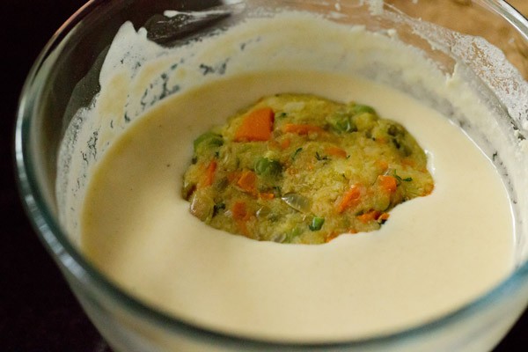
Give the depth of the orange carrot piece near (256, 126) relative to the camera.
It's 33.8 cm away.
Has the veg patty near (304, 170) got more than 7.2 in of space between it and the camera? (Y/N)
Y
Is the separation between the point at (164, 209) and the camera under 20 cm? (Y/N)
N
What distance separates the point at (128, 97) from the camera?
Around 34.5 cm.
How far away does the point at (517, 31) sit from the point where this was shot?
Approximately 32.6 cm.
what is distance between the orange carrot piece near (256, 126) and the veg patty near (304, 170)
Roughly 2.3 cm.
